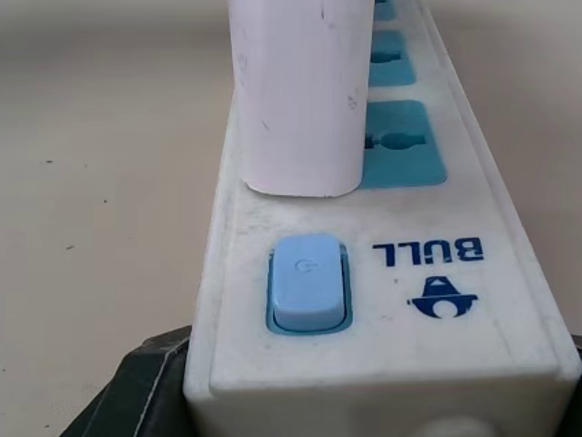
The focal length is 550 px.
**Question:** Suppose a gust pushed the blue rocker switch leftward in the camera's view. Would that bring it nearer to the power strip side to side?
(A) no
(B) yes
**Answer:** (A)

**Question:** A guess about which side of the power strip the blue rocker switch is on turned out correct. Which side was guessed, right or left?
(A) left
(B) right
**Answer:** (A)

